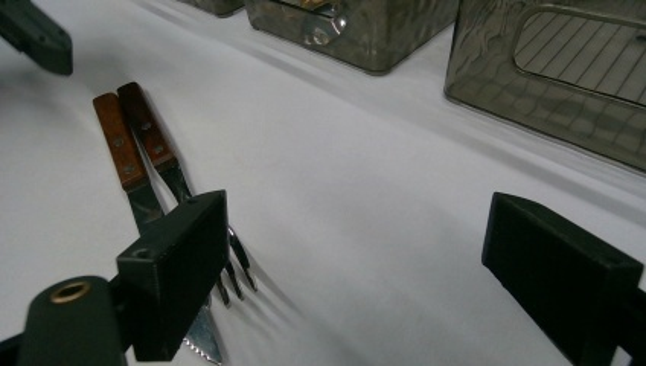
The knife at [203, 340] sits 12.4 cm from the camera.
The spot at pixel [133, 261] sits 6.1 cm from the camera.
The spot at pixel [235, 83] sits 24.0 cm from the camera.
The spot at pixel [44, 252] sits 16.0 cm from the camera.
The spot at pixel [157, 288] sits 6.2 cm from the camera.
The spot at pixel [58, 238] sits 16.5 cm from the camera.
